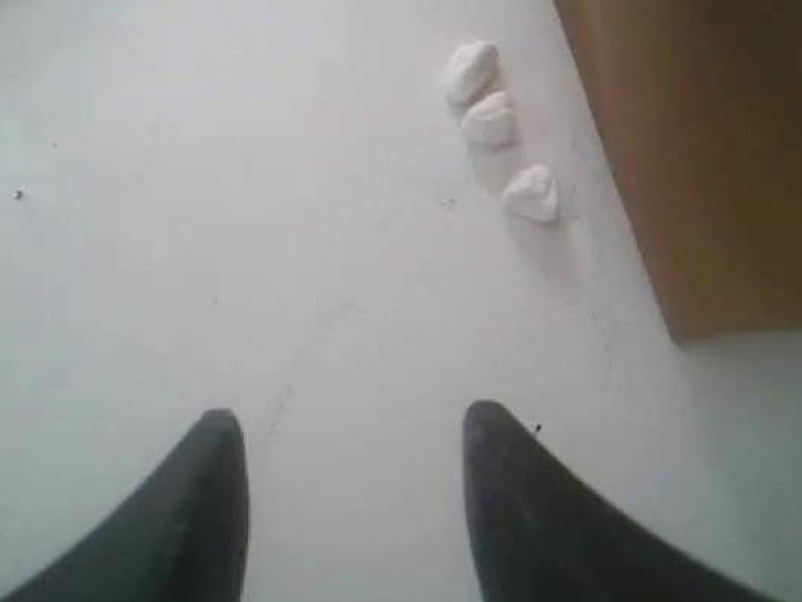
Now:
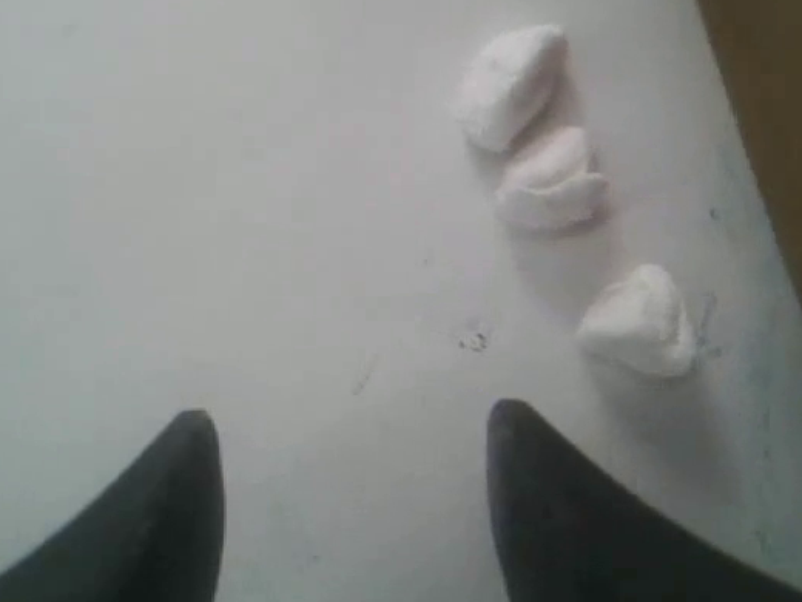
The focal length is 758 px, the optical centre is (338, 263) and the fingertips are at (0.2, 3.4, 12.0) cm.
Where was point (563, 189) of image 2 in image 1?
[495, 118]
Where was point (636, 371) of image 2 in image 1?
[529, 218]
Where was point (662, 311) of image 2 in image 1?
[543, 179]
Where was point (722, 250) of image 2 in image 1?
[578, 162]
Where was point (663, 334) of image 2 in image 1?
[542, 190]
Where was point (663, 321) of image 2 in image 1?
[543, 184]
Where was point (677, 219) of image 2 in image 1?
[555, 143]
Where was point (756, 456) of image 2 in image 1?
[594, 276]
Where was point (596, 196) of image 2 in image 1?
[512, 124]
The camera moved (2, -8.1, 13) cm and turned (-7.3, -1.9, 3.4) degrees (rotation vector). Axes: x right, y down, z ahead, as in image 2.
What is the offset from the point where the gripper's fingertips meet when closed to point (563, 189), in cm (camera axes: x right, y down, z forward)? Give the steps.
Match in image 1: (495, 118)
Lens distortion: small
Without the rotation = (495, 118) rotated by (7.3, 1.9, -3.4) degrees = (515, 3)
Shift in y = 3 - 189 = -186 px
Pixels from centre = 3 - 263 = -260 px
Depth = (focal length * move down - pixels from centre * move ahead) / shift = (758 * (-8.1) - (-260) * 13) / (-186) = (-6139.8 - (-3380)) / (-186) = -2759.8 / (-186) = 14.8 cm
Right of the camera = (x - centre x) * depth / focal length = (563 - 338) * 14.8 / 758 = 4.4 cm
Down from the camera = (y - centre y) * depth / focal length = (189 - 263) * 14.8 / 758 = -1.4 cm
Offset = (right, down, depth) - fingertips = (4.4, -1.4, 14.8) - (0.2, 3.4, 12.0) = (4.2, -4.8, 2.8) cm
Between the fingers? no
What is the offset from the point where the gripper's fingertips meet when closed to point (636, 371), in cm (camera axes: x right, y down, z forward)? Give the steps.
Match in image 1: (529, 218)
Lens distortion: small
Without the rotation = (529, 218) rotated by (7.3, 1.9, -3.4) degrees = (553, 107)
Shift in y = 107 - 371 = -264 px
Pixels from centre = 107 - 263 = -156 px
Depth = (focal length * move down - pixels from centre * move ahead) / shift = (758 * (-8.1) - (-156) * 13) / (-264) = (-6139.8 - (-2028)) / (-264) = -4111.8 / (-264) = 15.6 cm
Right of the camera = (x - centre x) * depth / focal length = (636 - 338) * 15.6 / 758 = 6.1 cm
Down from the camera = (y - centre y) * depth / focal length = (371 - 263) * 15.6 / 758 = 2.2 cm
Offset = (right, down, depth) - fingertips = (6.1, 2.2, 15.6) - (0.2, 3.4, 12.0) = (5.9, -1.2, 3.6) cm
Between the fingers? no
